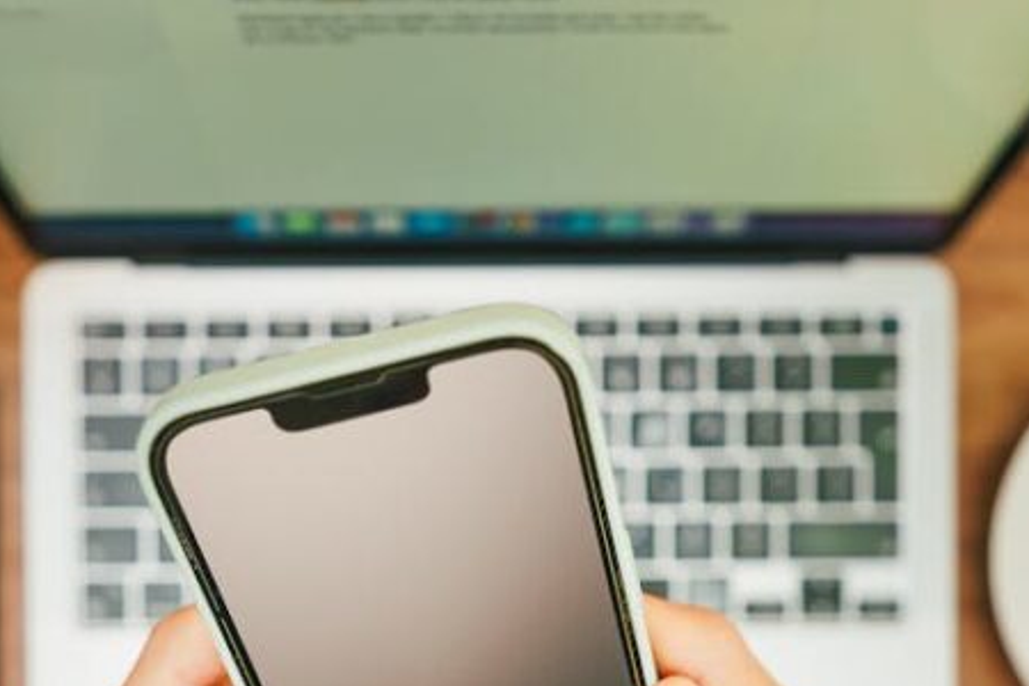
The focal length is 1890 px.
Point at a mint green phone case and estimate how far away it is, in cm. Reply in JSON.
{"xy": [383, 357], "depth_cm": 41.5}
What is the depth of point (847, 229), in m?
0.57
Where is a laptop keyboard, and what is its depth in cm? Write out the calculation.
Pixel: (677, 435)
Opposite edges: (81, 435), (897, 463)
Size in the image = √((897 − 81)² + (463 − 435)²) = 816 px
Real size ≈ 24.4 cm
Depth = focal length × real size / size in the image = 1890 × 24.4 / 816 = 56.5 cm
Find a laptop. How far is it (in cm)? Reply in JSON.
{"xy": [515, 69], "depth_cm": 48.8}
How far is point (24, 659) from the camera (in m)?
0.58
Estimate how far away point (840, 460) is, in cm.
56.4
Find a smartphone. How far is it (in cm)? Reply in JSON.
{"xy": [437, 632], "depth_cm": 47.3}
